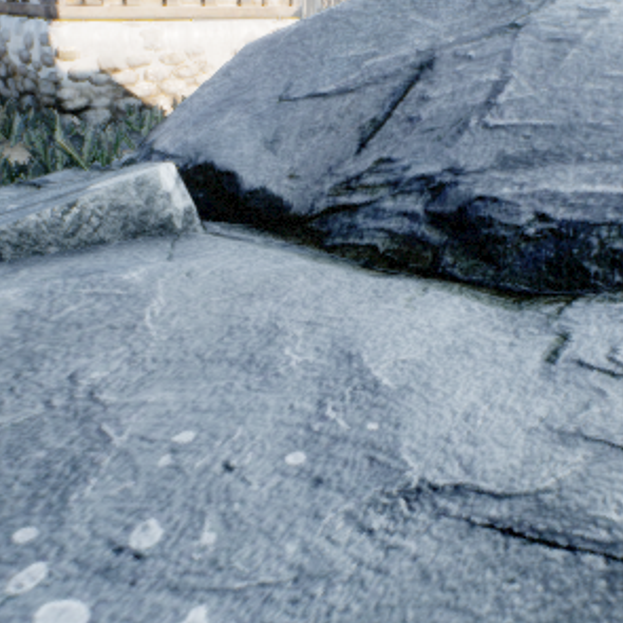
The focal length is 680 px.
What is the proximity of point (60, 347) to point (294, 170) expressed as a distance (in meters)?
1.76

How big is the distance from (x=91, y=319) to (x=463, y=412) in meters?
1.29

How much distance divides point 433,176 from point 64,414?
1.99 m

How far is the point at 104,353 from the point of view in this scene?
2.23 meters

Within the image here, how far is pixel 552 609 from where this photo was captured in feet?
5.06

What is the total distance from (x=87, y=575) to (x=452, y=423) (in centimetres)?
109

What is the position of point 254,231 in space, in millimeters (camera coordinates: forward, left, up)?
(3412, 288, 412)

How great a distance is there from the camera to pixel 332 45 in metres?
3.96

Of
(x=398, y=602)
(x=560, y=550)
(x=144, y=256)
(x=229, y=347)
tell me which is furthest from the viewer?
(x=144, y=256)

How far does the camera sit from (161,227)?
10.1ft

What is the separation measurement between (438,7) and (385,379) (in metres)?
2.60

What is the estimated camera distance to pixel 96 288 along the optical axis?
2.49 meters

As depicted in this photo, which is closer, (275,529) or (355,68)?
(275,529)

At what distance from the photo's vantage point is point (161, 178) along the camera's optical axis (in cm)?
307

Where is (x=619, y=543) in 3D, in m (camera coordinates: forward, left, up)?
(1.68, -0.76, -0.57)

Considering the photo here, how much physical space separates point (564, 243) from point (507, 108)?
806mm

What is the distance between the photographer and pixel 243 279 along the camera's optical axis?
2661 millimetres

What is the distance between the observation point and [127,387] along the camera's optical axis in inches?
83.7

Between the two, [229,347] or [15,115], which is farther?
[15,115]

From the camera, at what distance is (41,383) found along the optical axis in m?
2.10

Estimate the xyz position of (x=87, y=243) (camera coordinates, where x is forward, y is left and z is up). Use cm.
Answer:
(285, 94, 29)

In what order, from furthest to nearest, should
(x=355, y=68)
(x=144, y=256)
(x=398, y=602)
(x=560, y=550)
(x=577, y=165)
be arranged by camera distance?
(x=355, y=68) → (x=577, y=165) → (x=144, y=256) → (x=560, y=550) → (x=398, y=602)

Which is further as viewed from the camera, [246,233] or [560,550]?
[246,233]
